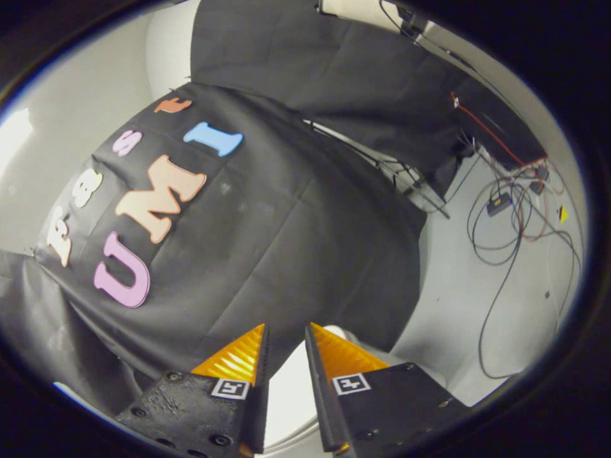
Between the surface at column 433, row 219 and the surface at column 380, row 341, which is at greater depth? Answer: the surface at column 433, row 219
From the viewpoint of this shot, is the surface at column 235, row 99 under 20 inches away? Answer: no
Less than 70 inches from the camera: is that where the surface at column 425, row 219 is? Answer: yes
